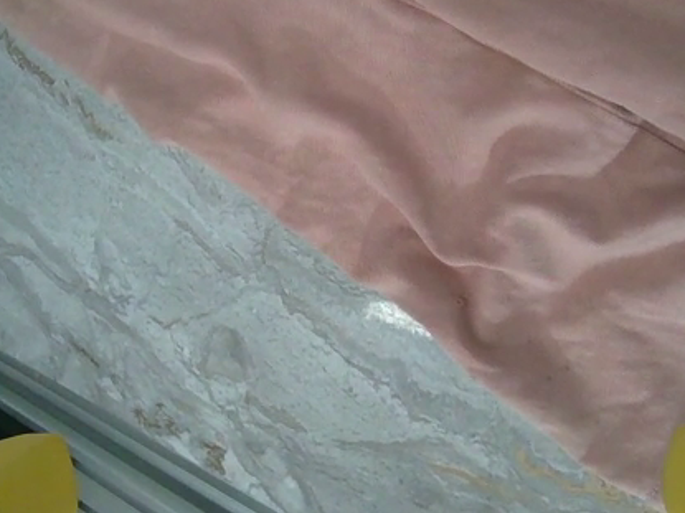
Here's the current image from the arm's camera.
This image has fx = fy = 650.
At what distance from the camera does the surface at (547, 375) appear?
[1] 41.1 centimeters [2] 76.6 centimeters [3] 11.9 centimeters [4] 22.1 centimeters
4
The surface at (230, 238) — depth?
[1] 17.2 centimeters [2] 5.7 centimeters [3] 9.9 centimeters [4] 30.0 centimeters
4
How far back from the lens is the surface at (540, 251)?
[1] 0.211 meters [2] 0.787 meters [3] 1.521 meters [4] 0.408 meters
1
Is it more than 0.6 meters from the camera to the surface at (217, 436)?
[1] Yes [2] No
2
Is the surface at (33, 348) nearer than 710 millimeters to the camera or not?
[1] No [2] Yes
2
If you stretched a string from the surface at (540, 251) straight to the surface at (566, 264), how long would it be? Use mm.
9 millimeters.
